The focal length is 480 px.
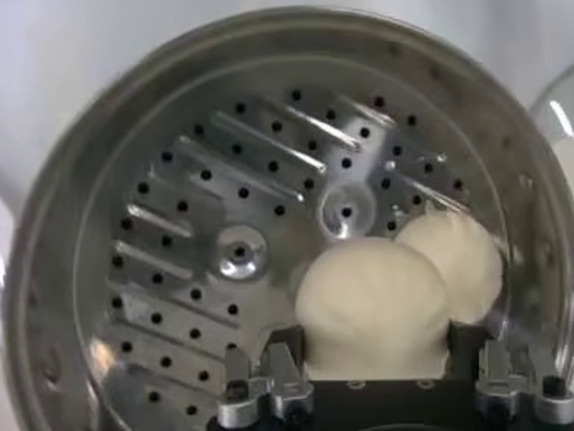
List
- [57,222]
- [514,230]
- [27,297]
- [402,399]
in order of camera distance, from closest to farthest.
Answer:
[402,399]
[27,297]
[57,222]
[514,230]

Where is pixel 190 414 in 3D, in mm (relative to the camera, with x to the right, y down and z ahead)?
(-61, 128, 319)

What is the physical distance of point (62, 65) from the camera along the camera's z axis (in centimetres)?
43.1

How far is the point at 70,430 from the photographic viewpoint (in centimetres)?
26.4

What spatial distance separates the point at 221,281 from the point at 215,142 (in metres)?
0.086

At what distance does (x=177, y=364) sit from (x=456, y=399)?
20.8 centimetres

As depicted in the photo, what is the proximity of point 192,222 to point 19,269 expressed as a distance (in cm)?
9.9

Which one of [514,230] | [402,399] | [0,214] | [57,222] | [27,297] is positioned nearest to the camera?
[402,399]

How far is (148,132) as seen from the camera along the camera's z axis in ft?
0.973

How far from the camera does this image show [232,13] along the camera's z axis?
0.443m

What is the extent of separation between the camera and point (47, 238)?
24.8 cm

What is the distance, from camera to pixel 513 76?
1.537 ft

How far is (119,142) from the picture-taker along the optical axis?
0.287m

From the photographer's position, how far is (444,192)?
31.6cm

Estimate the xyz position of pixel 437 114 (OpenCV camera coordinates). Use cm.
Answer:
(9.8, -6.6, 30.5)

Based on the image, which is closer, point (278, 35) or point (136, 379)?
point (278, 35)

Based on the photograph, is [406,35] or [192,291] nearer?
[406,35]

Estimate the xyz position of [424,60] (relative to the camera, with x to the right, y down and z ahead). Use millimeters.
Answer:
(74, -84, 254)

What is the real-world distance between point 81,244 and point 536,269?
28.0cm

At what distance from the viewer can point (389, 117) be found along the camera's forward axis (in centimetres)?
31.0

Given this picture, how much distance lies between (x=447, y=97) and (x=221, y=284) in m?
0.184

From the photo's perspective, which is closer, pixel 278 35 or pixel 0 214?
pixel 278 35
